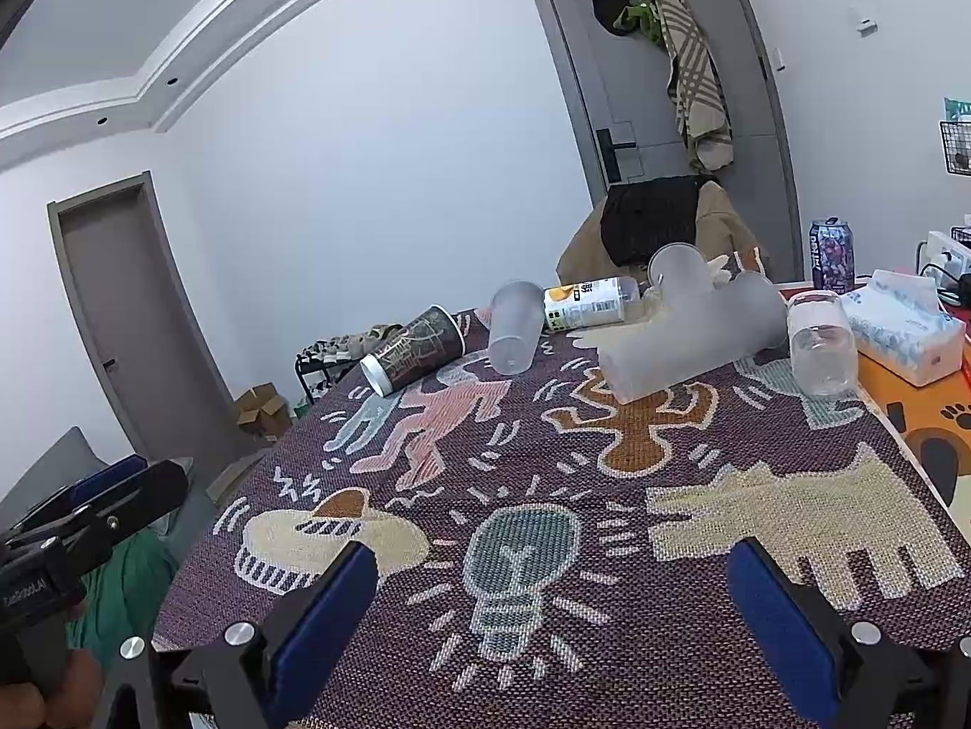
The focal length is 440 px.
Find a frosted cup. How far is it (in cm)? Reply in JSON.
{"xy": [519, 303], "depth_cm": 59.1}
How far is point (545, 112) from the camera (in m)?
1.525
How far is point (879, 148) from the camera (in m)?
0.794
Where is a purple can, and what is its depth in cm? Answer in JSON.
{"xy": [829, 238], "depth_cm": 46.5}
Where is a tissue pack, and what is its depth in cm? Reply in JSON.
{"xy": [901, 329], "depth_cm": 31.2}
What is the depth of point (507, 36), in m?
1.344
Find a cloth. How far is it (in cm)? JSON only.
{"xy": [694, 85], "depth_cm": 126.0}
